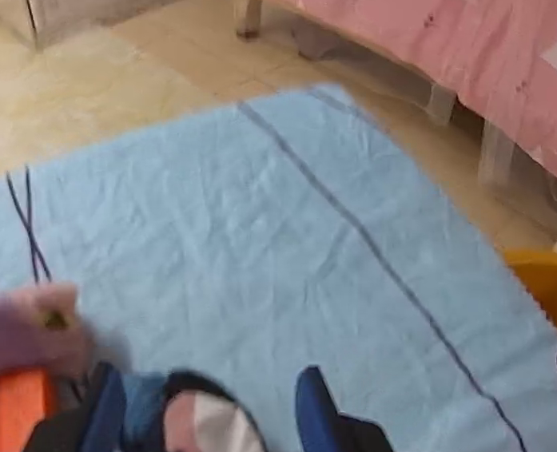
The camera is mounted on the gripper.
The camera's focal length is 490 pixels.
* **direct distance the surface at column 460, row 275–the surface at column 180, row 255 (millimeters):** 153
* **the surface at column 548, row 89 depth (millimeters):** 1141
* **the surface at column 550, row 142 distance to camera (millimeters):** 1190
